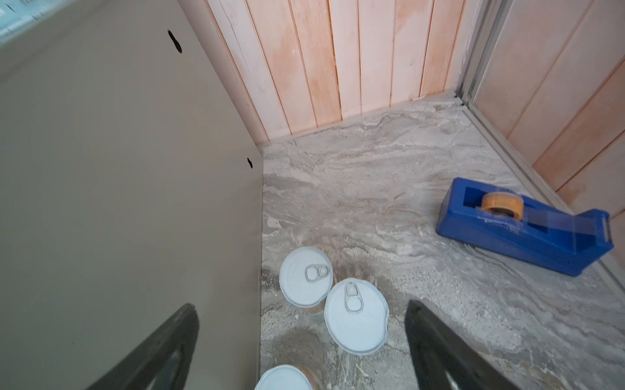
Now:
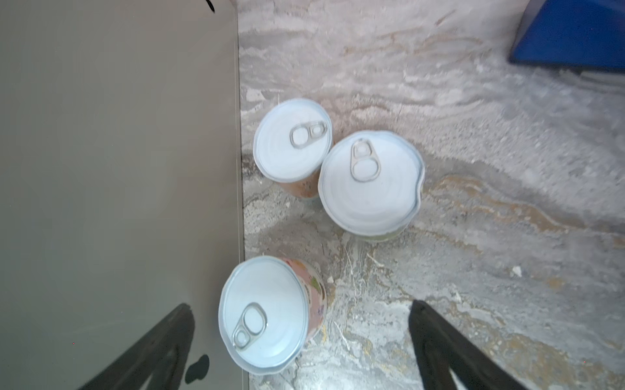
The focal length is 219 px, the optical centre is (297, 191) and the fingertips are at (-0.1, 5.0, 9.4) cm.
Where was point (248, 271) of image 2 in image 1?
[273, 377]
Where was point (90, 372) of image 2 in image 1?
out of view
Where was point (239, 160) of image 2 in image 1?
[259, 274]
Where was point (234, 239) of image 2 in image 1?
[252, 343]
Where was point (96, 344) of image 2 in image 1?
out of view
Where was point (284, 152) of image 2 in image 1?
[301, 283]
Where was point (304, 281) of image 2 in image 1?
[314, 388]
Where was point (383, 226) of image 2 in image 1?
[366, 349]
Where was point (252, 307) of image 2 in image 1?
out of view
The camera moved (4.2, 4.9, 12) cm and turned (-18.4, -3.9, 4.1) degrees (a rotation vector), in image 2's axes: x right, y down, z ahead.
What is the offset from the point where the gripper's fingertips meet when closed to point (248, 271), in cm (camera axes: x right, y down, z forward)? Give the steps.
Match in image 1: (273, 377)
Lens distortion: small
Corrected for the turn = (273, 377) rotated by (18.4, 3.9, -4.1) degrees = (300, 279)
Disparity in x = 300 - 248 = 52 px
Pixels from centre = 300 - 297 = 3 px
Depth = (focal length * move right - pixels from centre * move ahead) / disparity = (219 * 4.2 - 3 * 12) / 52 = (919.8 - 36) / 52 = 883.8 / 52 = 17.0 cm
Right of the camera ≈ -3.8 cm
Down from the camera ≈ 5.8 cm
Offset = (right, down, depth) - fingertips = (-3.8, 5.8, 17.0) - (-0.1, 5.0, 9.4) = (-3.7, 0.8, 7.6) cm
Between the fingers? no
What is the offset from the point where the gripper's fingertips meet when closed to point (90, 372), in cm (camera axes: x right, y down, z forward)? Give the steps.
Match in image 1: out of view, so can't triangulate
Depth by eye ≈ 10.8 cm
Right of the camera ≈ -10.3 cm
Down from the camera ≈ 8.5 cm
Offset = (right, down, depth) - fingertips = (-10.3, 8.5, 10.8) - (-0.1, 5.0, 9.4) = (-10.2, 3.5, 1.4) cm
Between the fingers? no
